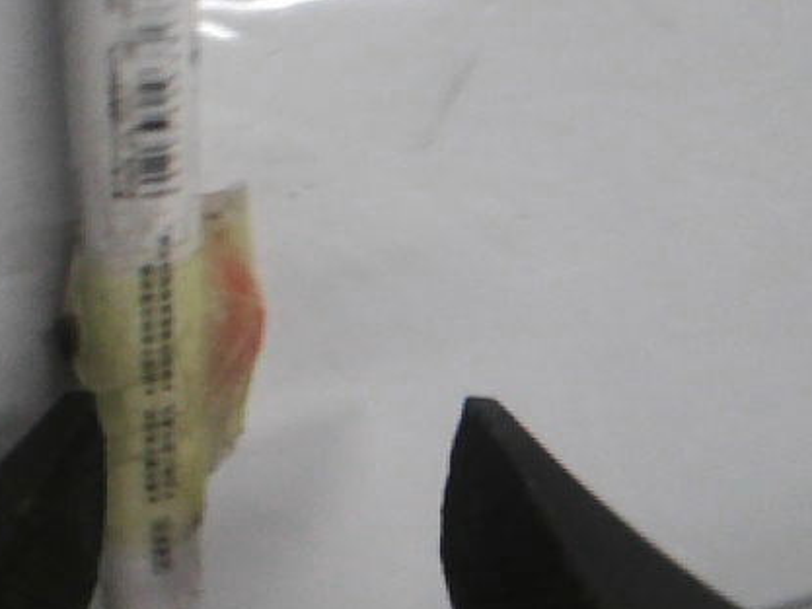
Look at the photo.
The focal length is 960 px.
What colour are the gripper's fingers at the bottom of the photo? The gripper's fingers are black.
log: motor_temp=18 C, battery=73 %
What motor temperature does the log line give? 18 C
My fingers need to get to the marker located at (135, 251). Left or right, up or down, forward or back, by how much each? Report lengths in centimeters. left: 1.7, then up: 2.6, then forward: 0.4
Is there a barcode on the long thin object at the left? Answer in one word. Yes
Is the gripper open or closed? The gripper is open, with its fingers apart.
